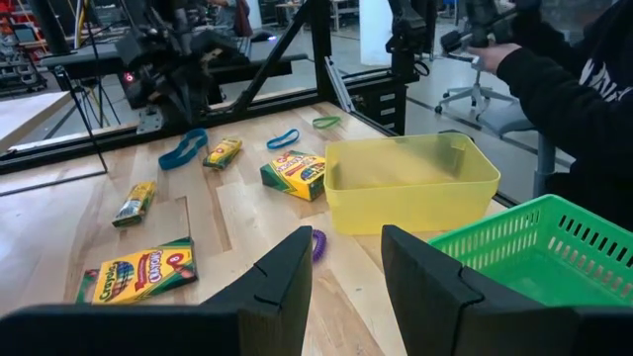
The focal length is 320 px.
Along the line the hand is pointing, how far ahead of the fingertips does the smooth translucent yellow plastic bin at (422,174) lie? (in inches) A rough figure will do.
It's 13in.
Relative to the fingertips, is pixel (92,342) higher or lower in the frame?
In the frame, pixel (92,342) appears lower than the fingertips.
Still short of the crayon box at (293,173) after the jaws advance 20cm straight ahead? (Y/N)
Y
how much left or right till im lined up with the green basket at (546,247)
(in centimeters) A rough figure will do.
I'd say 22cm right.
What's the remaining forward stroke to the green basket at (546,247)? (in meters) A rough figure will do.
About 0.18m, forward only.
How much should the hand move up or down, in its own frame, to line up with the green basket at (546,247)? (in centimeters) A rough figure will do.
Shift 11cm down.
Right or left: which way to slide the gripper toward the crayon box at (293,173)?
Left!
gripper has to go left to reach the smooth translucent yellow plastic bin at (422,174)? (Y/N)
N
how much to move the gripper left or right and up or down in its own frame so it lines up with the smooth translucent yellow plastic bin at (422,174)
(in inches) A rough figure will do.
Move 5in right and 4in down.
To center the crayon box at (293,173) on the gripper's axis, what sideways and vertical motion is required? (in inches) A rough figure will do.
Move the gripper 2in left and 4in down.
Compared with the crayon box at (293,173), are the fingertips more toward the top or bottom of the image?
The fingertips are closer to the bottom edge than the crayon box at (293,173).
